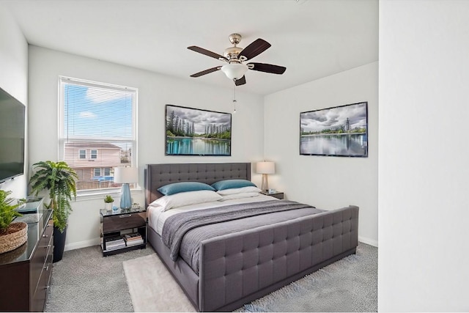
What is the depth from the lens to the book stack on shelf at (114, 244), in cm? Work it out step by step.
Opposite edges: (105, 247), (125, 242)
Physical size across the line of sight: about 27.0 cm
Apparent size = sqrt((125 - 105)^2 + (247 - 242)^2) = 21 px
Focal length: about 230 px
Depth = focal length * physical size / apparent size = 230 * 27.0 / 21 = 295.7 cm
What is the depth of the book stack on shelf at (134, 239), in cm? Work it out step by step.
Opposite edges: (124, 241), (142, 238)
Physical size across the line of sight: about 26.1 cm
Apparent size = sqrt((142 - 124)^2 + (241 - 238)^2) = 18 px
Depth = focal length * physical size / apparent size = 230 * 26.1 / 18 = 333.5 cm
